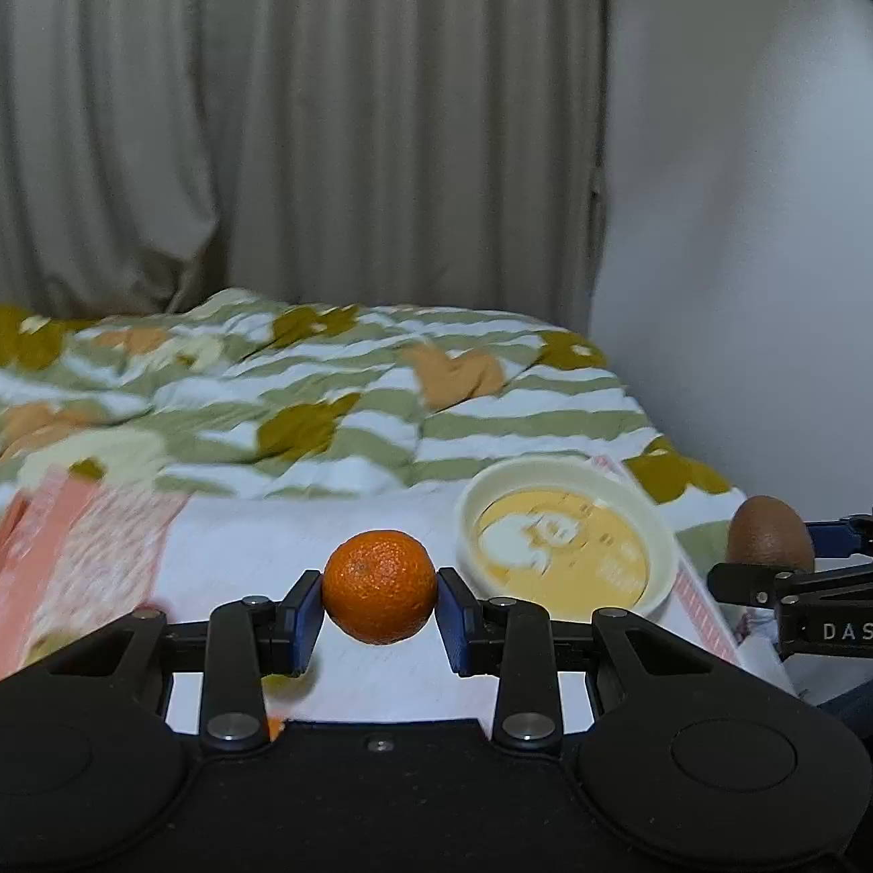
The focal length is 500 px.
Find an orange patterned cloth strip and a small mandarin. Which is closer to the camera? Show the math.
Orange patterned cloth strip: at (46, 558), depth ≈ 39.4 cm
Small mandarin: at (379, 586), depth ≈ 13.6 cm
Depths: 13.6 < 39.4
Closer to the camera: small mandarin
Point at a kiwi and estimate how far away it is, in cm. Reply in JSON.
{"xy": [771, 531], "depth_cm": 17.8}
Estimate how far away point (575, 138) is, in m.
1.131
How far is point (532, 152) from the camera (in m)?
1.193
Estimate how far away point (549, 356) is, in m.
1.116
